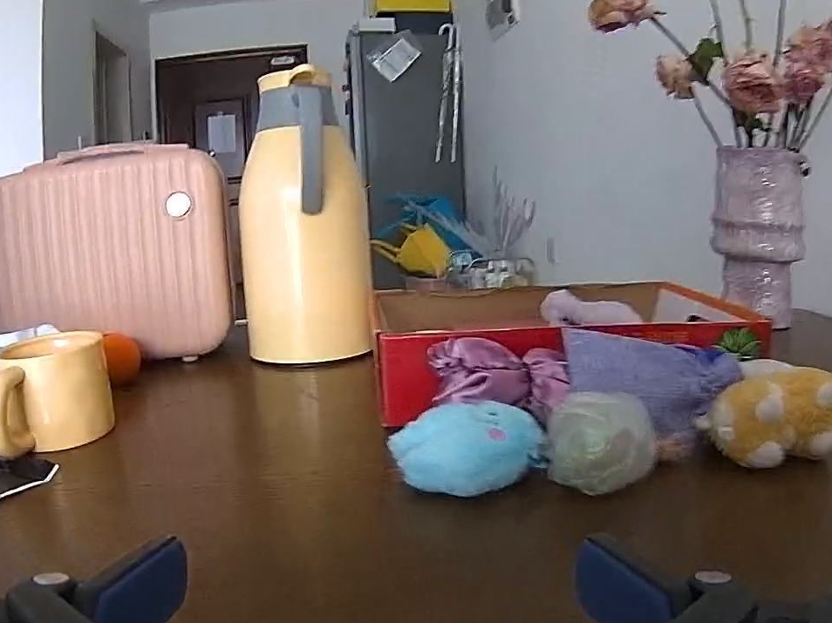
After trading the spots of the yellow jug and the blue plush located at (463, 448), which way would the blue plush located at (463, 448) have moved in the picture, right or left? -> Left
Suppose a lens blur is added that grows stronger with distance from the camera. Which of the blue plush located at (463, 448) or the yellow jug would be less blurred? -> The blue plush
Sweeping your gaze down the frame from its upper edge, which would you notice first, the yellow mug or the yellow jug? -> The yellow jug
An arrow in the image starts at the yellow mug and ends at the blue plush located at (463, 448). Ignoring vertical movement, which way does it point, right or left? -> Right
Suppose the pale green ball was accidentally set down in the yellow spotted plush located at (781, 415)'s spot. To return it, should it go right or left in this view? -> Left
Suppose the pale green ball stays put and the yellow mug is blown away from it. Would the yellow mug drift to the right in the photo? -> No
